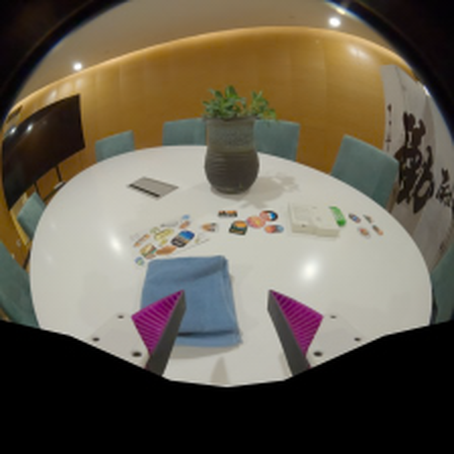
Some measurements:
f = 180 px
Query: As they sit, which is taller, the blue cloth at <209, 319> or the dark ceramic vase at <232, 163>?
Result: The dark ceramic vase
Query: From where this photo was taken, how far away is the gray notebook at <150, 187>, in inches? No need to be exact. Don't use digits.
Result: Twenty-nine inches
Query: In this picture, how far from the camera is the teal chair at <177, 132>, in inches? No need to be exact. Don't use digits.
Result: Sixty-two inches
